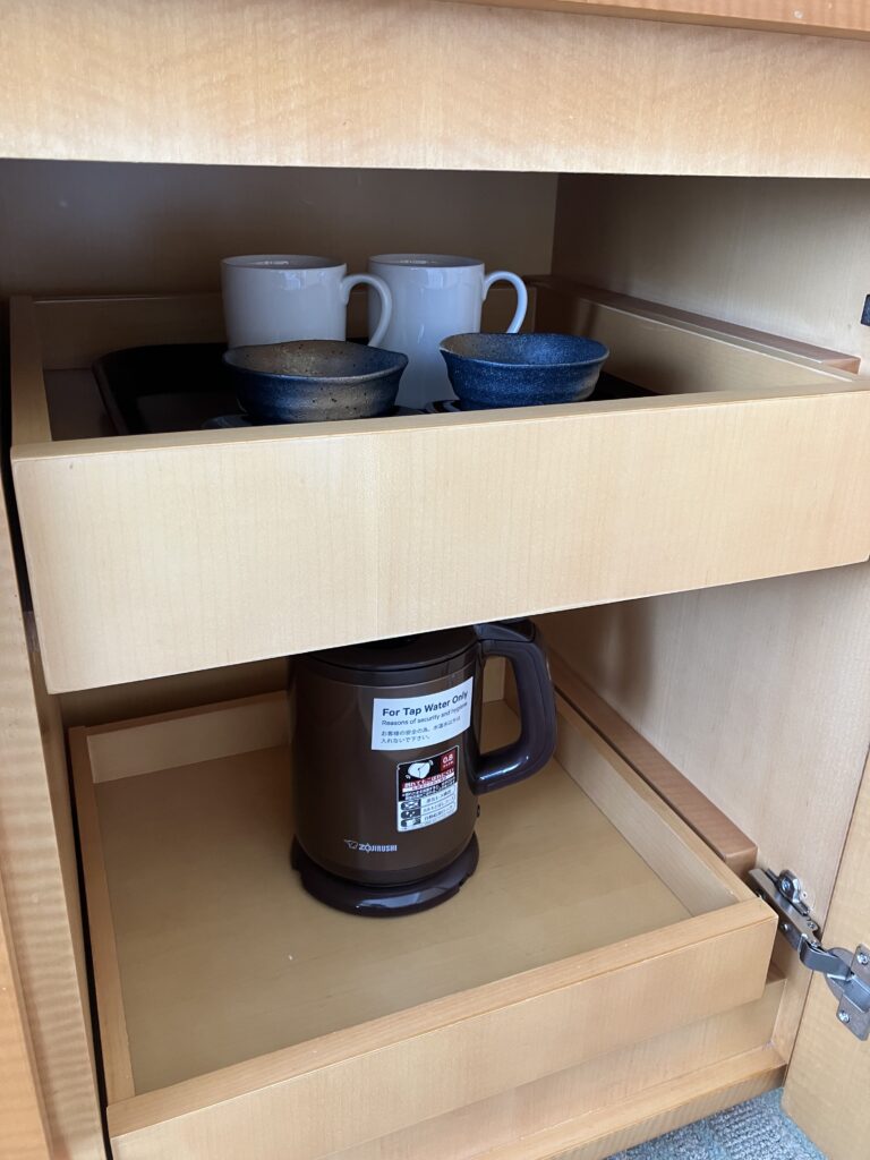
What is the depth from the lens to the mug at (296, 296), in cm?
57.8
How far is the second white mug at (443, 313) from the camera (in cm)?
61.7
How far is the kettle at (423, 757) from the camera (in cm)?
69.1
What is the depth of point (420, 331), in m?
0.580
